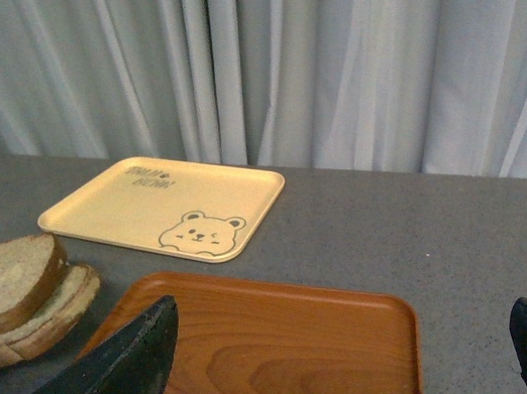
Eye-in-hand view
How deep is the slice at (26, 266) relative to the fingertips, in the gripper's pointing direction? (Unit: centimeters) Something like 21.4 centimetres.
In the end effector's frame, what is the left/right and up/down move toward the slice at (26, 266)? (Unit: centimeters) Move the gripper 26.7 centimetres left and 14.9 centimetres down.
